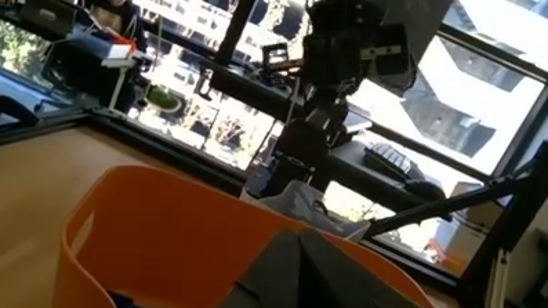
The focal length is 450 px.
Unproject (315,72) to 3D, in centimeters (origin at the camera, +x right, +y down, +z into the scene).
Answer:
(5.4, -10.7, 60.1)

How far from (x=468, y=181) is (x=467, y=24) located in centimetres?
123.9

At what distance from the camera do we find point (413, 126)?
145.32 inches

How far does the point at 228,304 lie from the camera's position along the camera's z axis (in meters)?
0.068

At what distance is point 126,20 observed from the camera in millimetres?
3090

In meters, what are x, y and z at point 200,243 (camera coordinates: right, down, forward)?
(-0.071, 0.087, 0.424)

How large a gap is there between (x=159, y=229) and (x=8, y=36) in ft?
12.083

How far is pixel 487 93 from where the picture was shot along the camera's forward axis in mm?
3600

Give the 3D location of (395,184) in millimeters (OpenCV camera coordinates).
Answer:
(314, 80, 1176)

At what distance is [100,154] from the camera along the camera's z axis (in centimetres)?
68.9

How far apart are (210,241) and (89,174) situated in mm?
271

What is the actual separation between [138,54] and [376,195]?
1.679 metres

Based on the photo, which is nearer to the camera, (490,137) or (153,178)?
(153,178)

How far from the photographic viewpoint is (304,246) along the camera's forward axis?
0.095m

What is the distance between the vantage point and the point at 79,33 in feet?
6.387

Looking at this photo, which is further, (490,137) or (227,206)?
(490,137)

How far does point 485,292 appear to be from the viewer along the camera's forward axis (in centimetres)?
75.5

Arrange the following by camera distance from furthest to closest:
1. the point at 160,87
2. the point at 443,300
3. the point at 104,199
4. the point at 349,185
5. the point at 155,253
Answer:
the point at 160,87, the point at 349,185, the point at 443,300, the point at 155,253, the point at 104,199

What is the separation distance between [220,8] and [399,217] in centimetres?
309.3

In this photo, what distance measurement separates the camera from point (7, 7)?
198.7 centimetres

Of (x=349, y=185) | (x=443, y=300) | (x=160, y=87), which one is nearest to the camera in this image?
(x=443, y=300)

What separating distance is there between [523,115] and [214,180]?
138.26 inches

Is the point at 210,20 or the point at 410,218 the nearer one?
the point at 410,218
